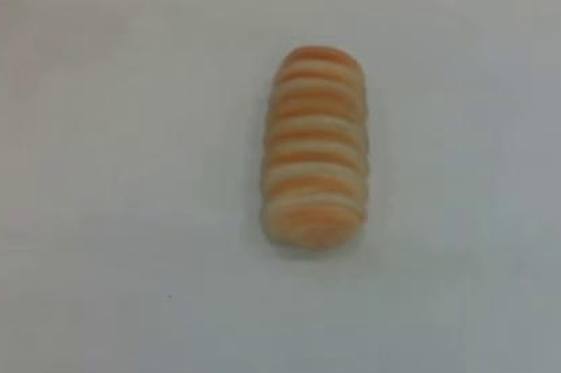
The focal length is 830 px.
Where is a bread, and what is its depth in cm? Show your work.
Location: (316, 165)
Edges: (264, 146), (366, 150)
Apparent size = √((366 - 264)² + (150 - 146)²) = 102 px
Real size ≈ 6.1 cm
Depth = focal length × real size / apparent size = 830 × 6.1 / 102 = 49.6 cm
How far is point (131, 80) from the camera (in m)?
0.549
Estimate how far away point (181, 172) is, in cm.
51.5
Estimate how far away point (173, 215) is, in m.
0.498
